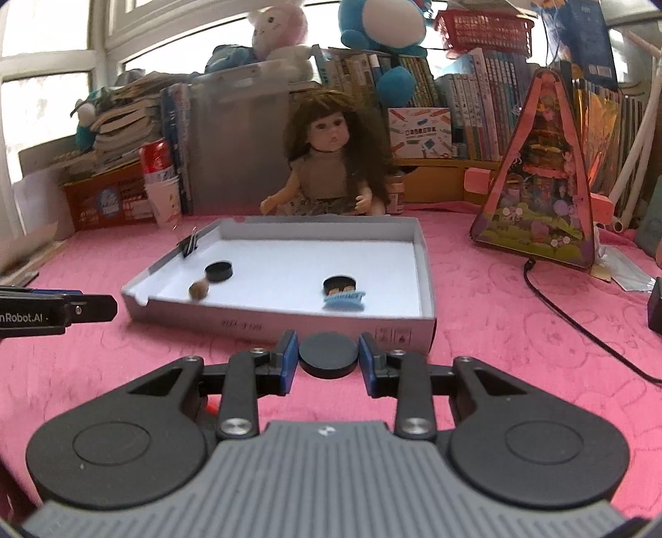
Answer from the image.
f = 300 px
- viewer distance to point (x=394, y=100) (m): 0.504
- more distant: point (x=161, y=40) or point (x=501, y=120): point (x=161, y=40)
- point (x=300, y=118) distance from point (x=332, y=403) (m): 0.407
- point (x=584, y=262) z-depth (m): 0.297
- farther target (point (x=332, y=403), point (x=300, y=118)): point (x=300, y=118)
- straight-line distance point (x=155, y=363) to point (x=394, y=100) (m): 0.547
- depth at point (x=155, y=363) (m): 0.225
